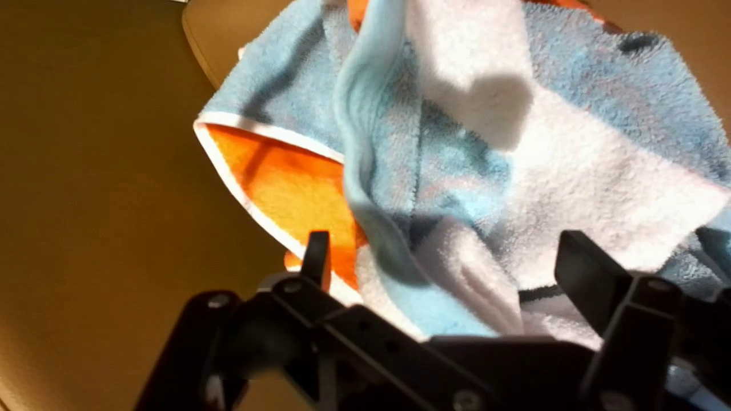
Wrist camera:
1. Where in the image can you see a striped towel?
(485, 182)
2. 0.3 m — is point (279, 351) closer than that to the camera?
yes
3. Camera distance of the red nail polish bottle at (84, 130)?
no red nail polish bottle in view
